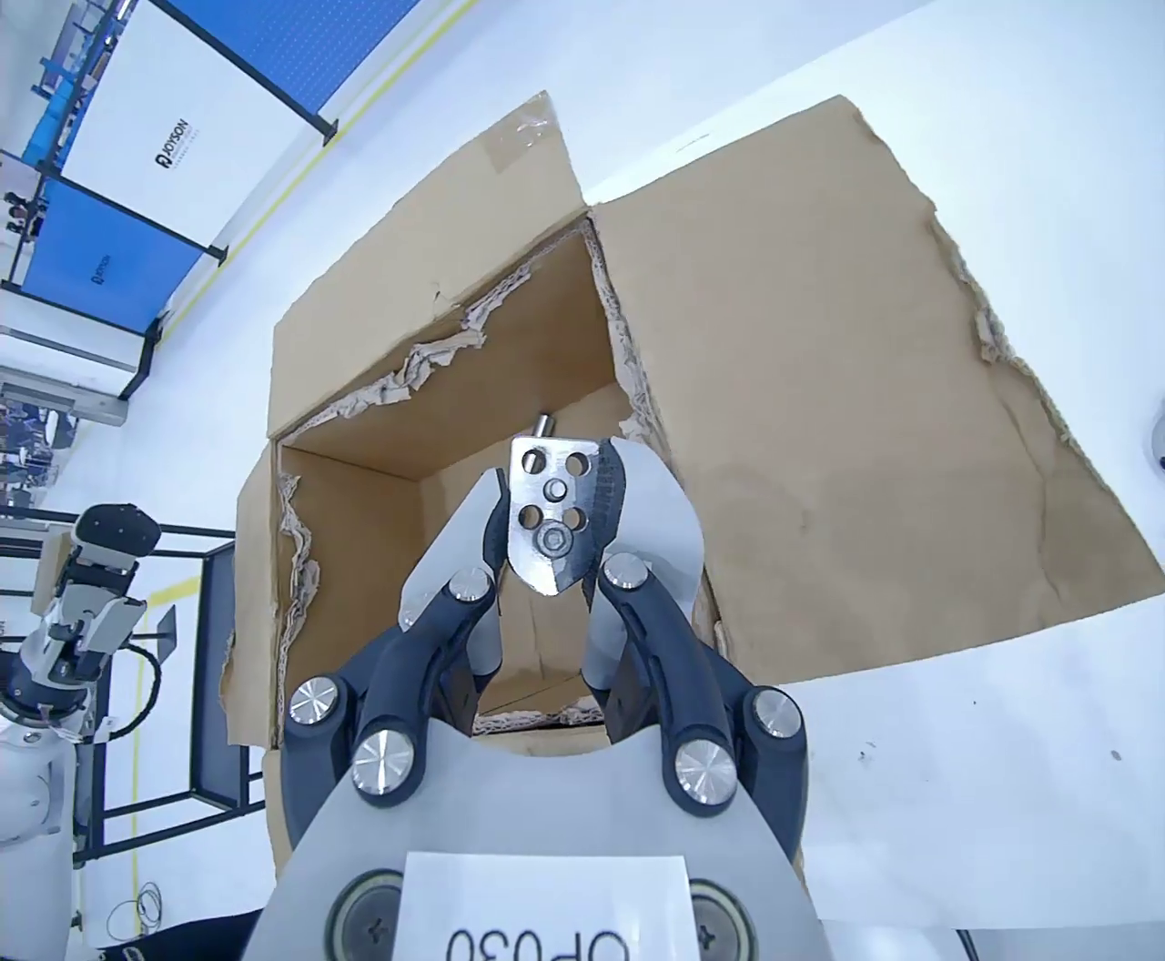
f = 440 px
What's the span of the perforated metal plate at (551, 520) along its longest direction?
Answer: approx. 41 mm
Would the perforated metal plate at (551, 520) go between two walls 10 mm apart?
Answer: no
the depth at the perforated metal plate at (551, 520)?
Answer: approx. 114 mm
